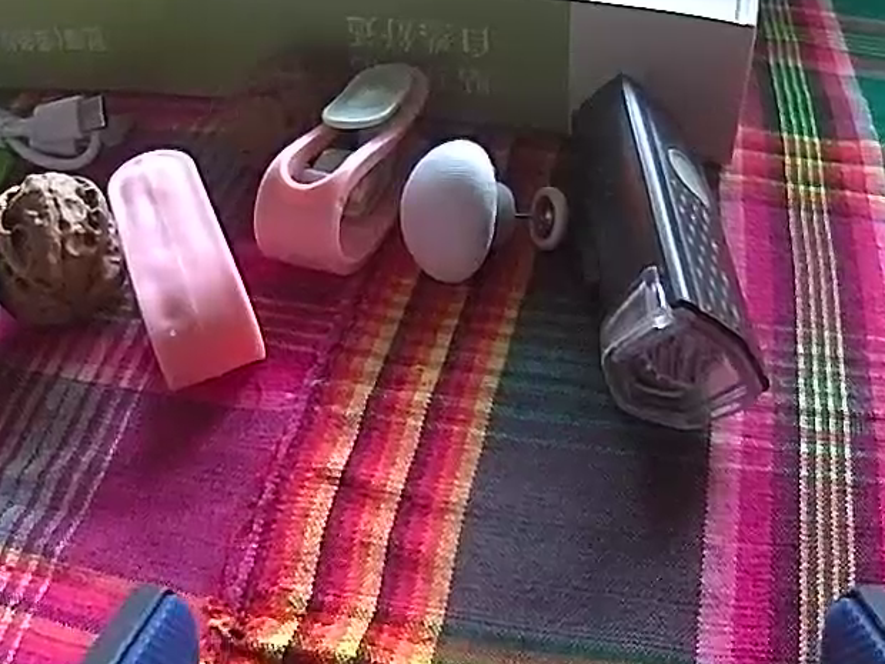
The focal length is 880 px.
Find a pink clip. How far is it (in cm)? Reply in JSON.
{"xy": [346, 177], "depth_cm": 15.6}
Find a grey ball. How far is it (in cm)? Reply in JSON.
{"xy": [453, 213], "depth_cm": 15.3}
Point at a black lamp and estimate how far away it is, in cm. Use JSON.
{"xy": [660, 256], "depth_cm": 13.1}
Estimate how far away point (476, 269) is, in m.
0.16
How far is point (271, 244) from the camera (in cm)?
16.1
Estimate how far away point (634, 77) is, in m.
0.18
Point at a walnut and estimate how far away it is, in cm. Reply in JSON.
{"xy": [60, 249], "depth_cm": 14.6}
